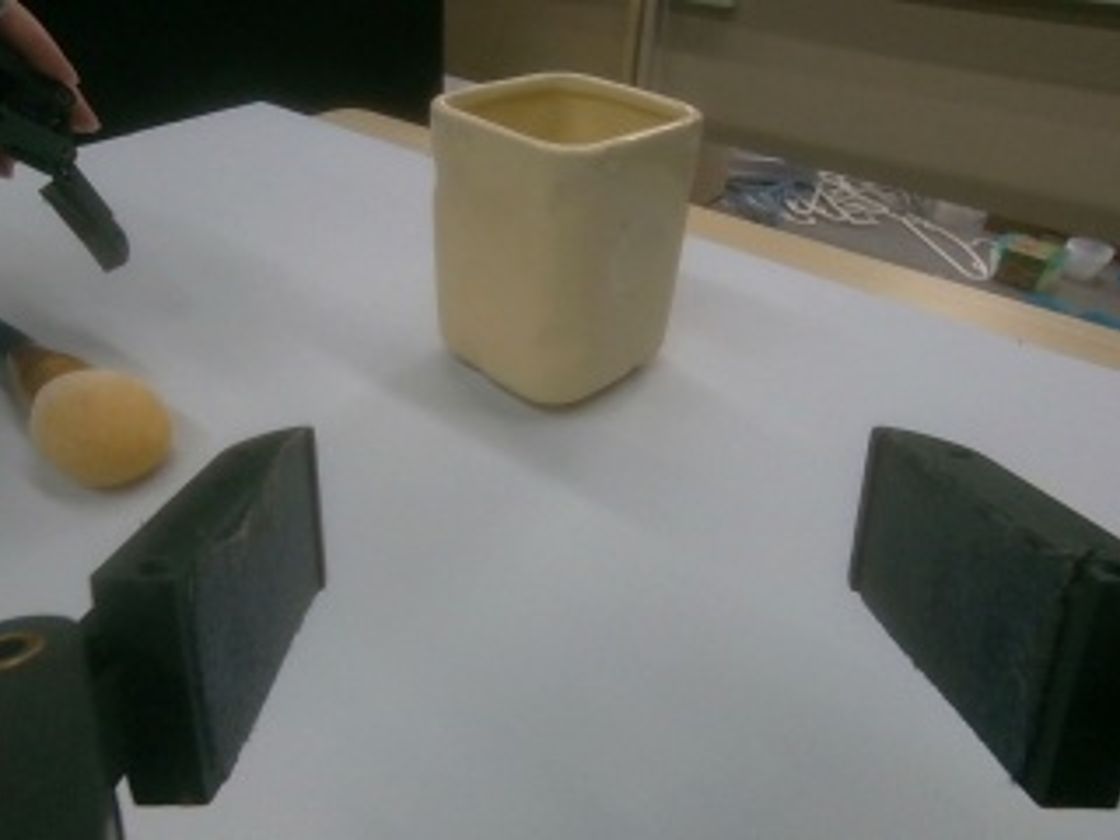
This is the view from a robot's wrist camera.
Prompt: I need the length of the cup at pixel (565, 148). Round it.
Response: 14 cm.

